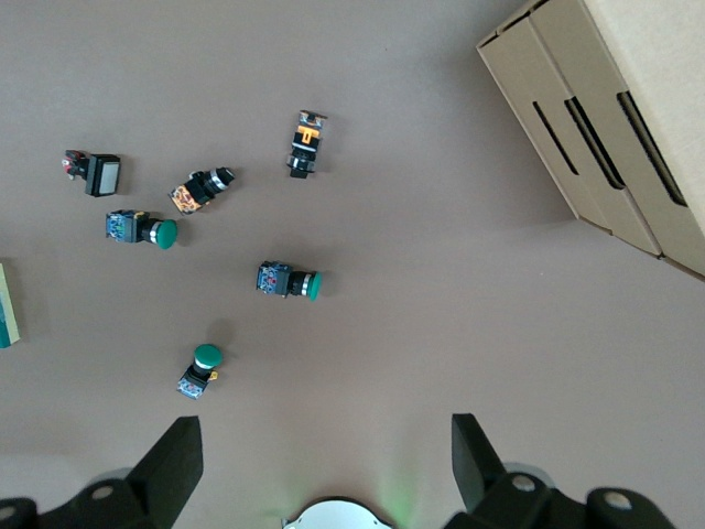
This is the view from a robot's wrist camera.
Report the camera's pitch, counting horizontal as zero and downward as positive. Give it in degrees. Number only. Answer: 71
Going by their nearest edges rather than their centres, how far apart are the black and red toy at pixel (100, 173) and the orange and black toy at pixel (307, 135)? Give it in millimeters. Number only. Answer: 206
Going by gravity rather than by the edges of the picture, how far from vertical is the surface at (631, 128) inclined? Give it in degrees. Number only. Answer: 1
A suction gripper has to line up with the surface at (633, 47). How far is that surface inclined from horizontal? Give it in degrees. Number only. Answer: 1
